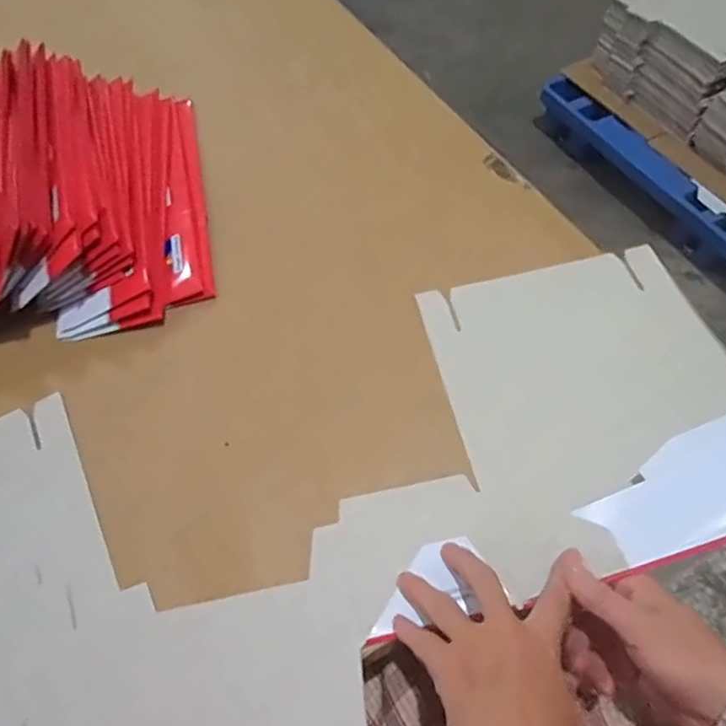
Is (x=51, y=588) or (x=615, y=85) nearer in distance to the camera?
(x=51, y=588)

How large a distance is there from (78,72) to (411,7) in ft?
5.372

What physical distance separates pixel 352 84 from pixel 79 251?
402 mm

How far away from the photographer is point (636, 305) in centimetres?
56.2

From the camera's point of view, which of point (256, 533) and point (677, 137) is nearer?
point (256, 533)

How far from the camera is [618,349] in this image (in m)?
0.548

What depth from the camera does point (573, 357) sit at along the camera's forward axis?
0.552 meters

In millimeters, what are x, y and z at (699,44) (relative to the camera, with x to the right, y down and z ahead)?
(774, -734, 1388)

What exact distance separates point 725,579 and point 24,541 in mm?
1147

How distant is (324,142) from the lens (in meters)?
0.700

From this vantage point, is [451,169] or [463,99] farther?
[463,99]

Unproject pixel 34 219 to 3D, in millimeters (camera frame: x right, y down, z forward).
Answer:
(-311, -136, 552)

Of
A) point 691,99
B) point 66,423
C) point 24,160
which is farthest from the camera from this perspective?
point 691,99

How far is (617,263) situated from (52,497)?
21.89 inches

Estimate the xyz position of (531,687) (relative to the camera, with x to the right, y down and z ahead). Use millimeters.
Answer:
(95, 183, 345)

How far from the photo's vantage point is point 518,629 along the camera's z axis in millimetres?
376

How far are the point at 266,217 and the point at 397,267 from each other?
0.156m

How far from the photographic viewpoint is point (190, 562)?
487 mm

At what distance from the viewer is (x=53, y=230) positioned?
561 mm

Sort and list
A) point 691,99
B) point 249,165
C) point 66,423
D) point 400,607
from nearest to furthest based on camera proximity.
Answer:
point 400,607 → point 66,423 → point 249,165 → point 691,99

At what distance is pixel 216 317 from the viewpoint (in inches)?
23.77

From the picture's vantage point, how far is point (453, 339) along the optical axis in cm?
55.8

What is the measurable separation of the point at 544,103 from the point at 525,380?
148.4 centimetres
